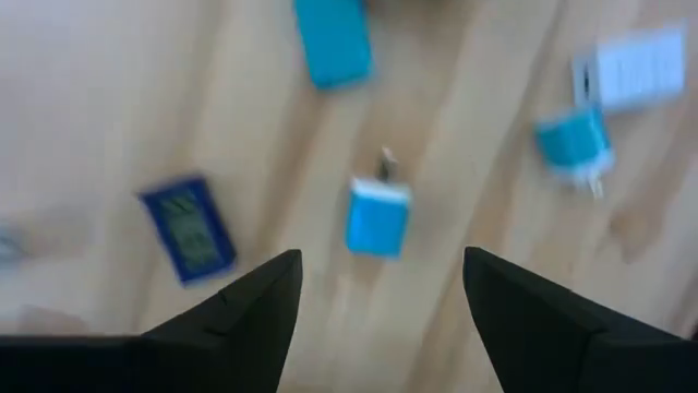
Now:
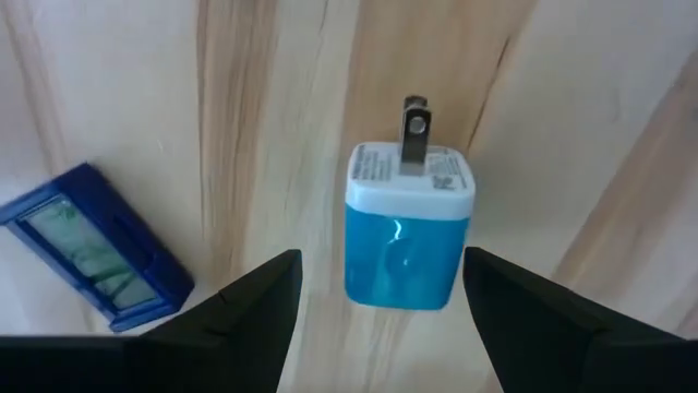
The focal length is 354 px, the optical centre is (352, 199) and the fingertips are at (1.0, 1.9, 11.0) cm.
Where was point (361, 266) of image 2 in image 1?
[355, 226]
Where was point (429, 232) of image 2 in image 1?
[390, 211]
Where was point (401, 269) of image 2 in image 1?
[375, 228]
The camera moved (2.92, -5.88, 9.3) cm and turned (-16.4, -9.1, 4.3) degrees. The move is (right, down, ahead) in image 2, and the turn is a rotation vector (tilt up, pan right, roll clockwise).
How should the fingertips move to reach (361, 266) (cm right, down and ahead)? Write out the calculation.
In image 1: (355, 226)
Lens distortion: small
Without the rotation = (355, 226) rotated by (16.4, 9.1, -4.3) degrees = (411, 121)
Disparity in y = 121 - 266 = -145 px
Pixels from centre = 121 - 199 = -78 px
Depth = (focal length · move down - pixels from centre · move ahead) / disparity = (354 · (-5.88) - (-78) · 9.3) / (-145) = (-2081.52 - (-725.4)) / (-145) = -1356.12 / (-145) = 9.4 cm
Right of the camera = (x - centre x) · depth / focal length = (361 - 352) · 9.4 / 354 = 0.2 cm
Down from the camera = (y - centre y) · depth / focal length = (266 - 199) · 9.4 / 354 = 1.8 cm
Offset = (right, down, depth) - fingertips = (0.2, 1.8, 9.4) - (1.0, 1.9, 11.0) = (-0.8, -0.1, -1.6) cm
Between the fingers? yes
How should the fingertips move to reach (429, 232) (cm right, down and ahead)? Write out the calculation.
In image 1: (390, 211)
Lens distortion: small
Without the rotation = (390, 211) rotated by (16.4, 9.1, -4.3) degrees = (448, 101)
Disparity in y = 101 - 232 = -131 px
Pixels from centre = 101 - 199 = -98 px
Depth = (focal length · move down - pixels from centre · move ahead) / disparity = (354 · (-5.88) - (-98) · 9.3) / (-131) = (-2081.52 - (-911.4)) / (-131) = -1170.12 / (-131) = 8.9 cm
Right of the camera = (x - centre x) · depth / focal length = (429 - 352) · 8.9 / 354 = 1.9 cm
Down from the camera = (y - centre y) · depth / focal length = (232 - 199) · 8.9 / 354 = 0.8 cm
Offset = (right, down, depth) - fingertips = (1.9, 0.8, 8.9) - (1.0, 1.9, 11.0) = (0.9, -1.1, -2.1) cm
Between the fingers? maybe
